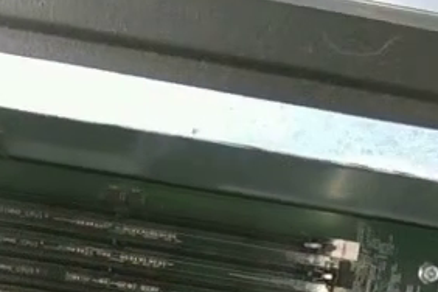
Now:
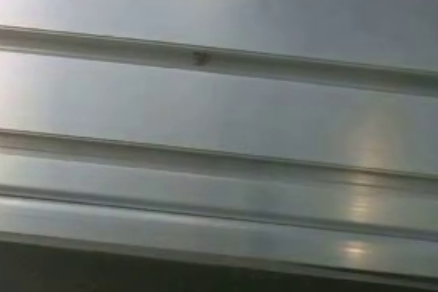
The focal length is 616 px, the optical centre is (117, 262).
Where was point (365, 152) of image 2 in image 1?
hidden
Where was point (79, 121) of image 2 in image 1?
hidden
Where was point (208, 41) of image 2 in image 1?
out of view
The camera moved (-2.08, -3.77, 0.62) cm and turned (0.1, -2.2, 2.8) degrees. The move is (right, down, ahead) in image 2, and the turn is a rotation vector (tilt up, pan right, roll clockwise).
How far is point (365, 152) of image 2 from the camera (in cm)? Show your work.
Same point in image 1: hidden, so can't triangulate
Estimated depth ≈ 24.7 cm
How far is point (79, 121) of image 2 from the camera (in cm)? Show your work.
Same point in image 1: hidden, so can't triangulate
Estimated depth ≈ 24.7 cm
